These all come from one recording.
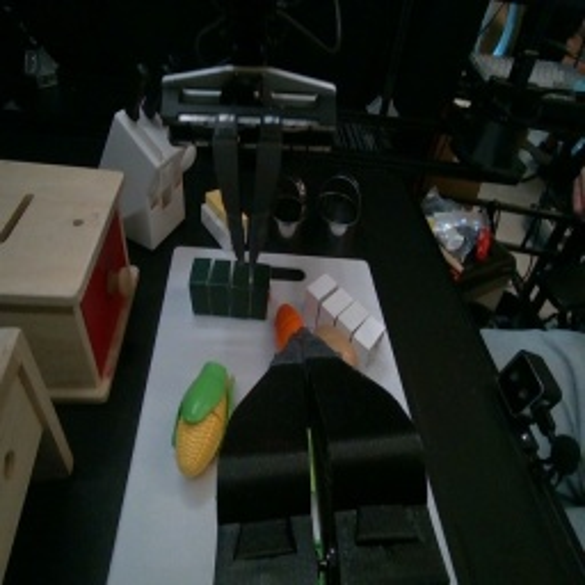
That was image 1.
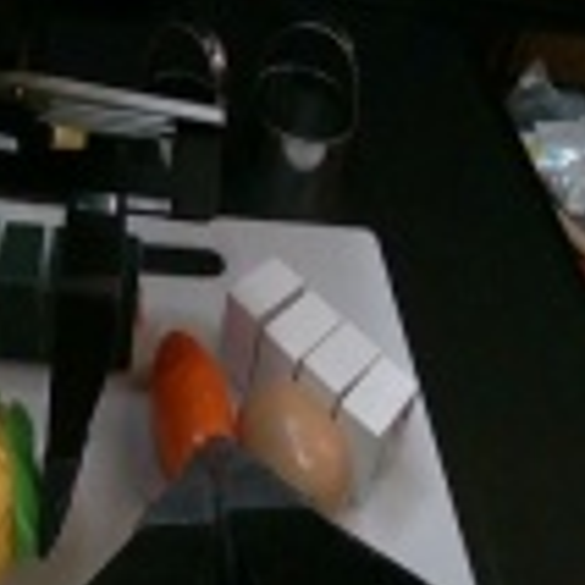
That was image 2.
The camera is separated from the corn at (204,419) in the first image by 29.5 centimetres.
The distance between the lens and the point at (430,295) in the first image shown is 47.8 centimetres.
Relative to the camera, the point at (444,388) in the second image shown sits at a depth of 44.6 centimetres.
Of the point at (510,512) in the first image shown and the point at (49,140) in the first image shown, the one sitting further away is the point at (49,140) in the first image shown.
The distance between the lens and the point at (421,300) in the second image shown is 48.3 centimetres.
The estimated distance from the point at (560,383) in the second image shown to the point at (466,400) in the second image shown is 5.7 centimetres.
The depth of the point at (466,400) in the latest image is 44.5 centimetres.
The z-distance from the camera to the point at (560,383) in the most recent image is 46.7 centimetres.
